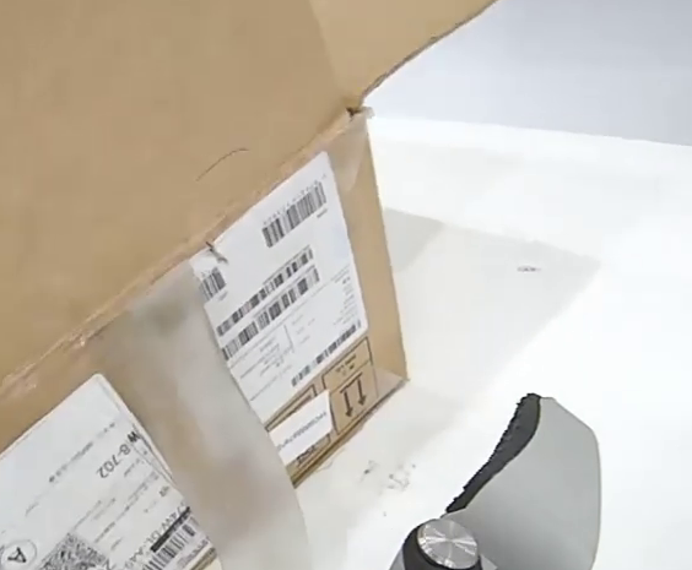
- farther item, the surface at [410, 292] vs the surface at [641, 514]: the surface at [410, 292]
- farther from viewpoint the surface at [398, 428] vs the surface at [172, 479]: the surface at [398, 428]
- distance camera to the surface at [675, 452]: 30.2 cm
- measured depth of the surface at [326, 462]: 32.5 cm
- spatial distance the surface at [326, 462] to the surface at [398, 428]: 4.4 cm
